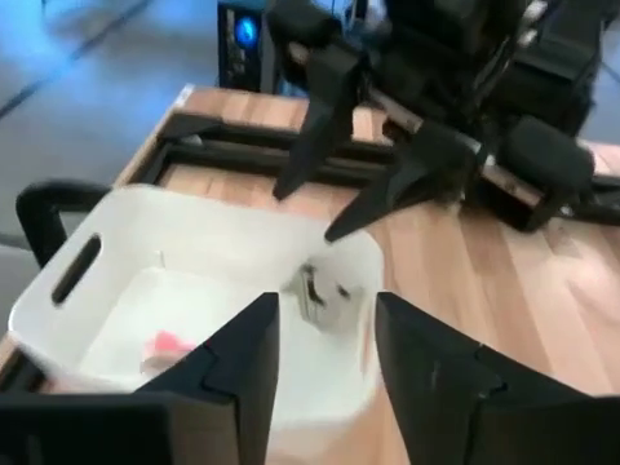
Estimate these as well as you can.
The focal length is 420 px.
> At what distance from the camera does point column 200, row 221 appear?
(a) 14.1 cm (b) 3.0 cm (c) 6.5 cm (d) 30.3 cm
(d)
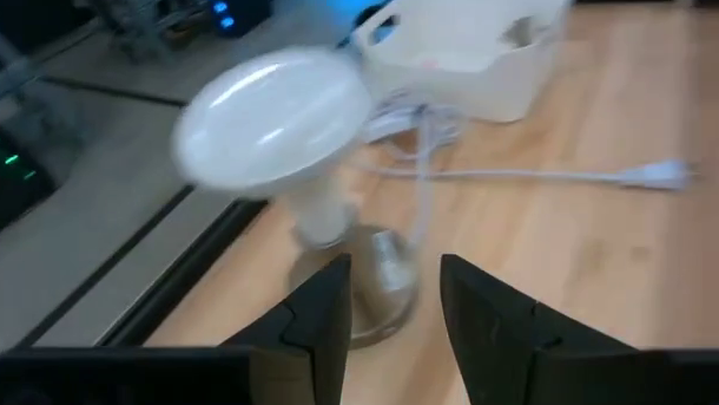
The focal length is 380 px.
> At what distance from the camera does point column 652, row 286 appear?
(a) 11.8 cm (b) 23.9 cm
(b)
